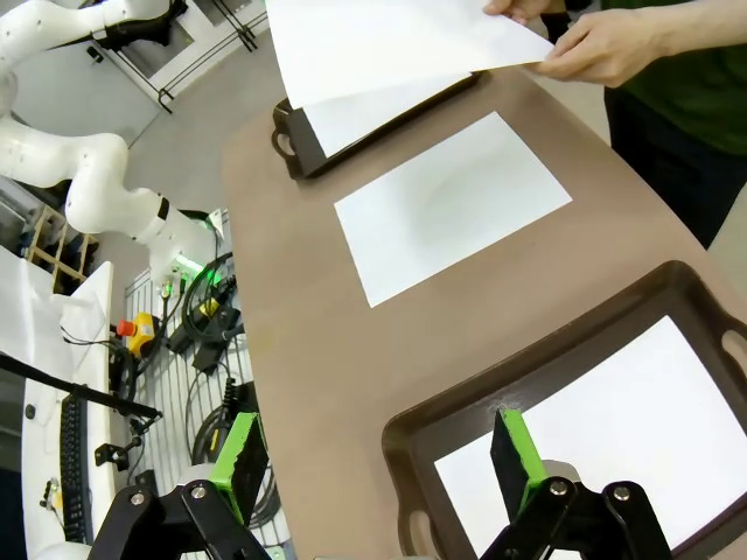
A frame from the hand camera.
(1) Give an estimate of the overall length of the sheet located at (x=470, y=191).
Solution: Maybe 29.7 centimetres.
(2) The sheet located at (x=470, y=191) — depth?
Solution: 56.0 centimetres, roughly.
